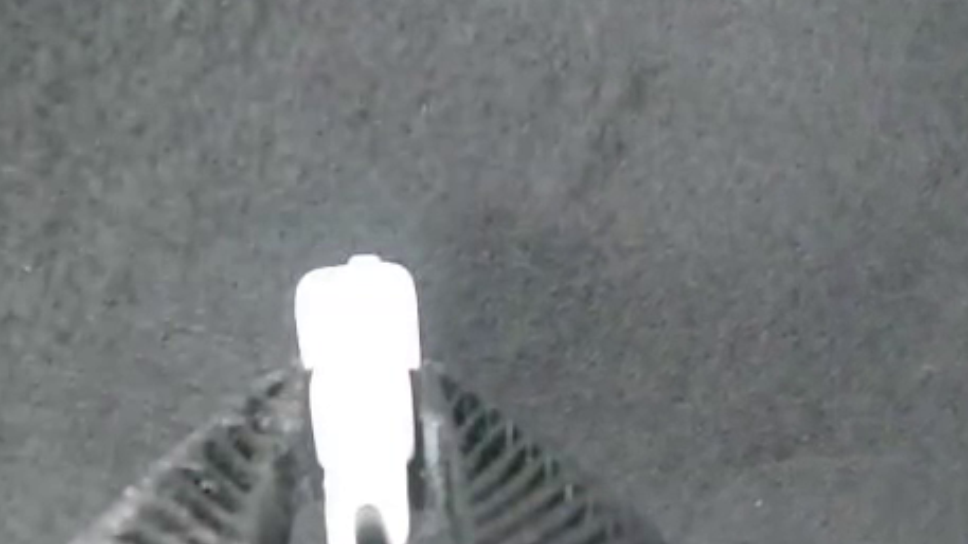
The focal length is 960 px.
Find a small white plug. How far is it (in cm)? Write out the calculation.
Position in the image: (361, 348)
Endpoints: (311, 417), (412, 406)
Size in the image = √((412 - 311)² + (417 - 406)²) = 102 px
Physical size ≈ 1.3 cm
Distance = focal length × physical size / size in the image = 960 × 1.3 / 102 = 12.2 cm
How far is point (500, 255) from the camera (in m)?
0.153
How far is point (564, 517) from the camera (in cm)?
9.8
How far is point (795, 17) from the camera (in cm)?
15.1
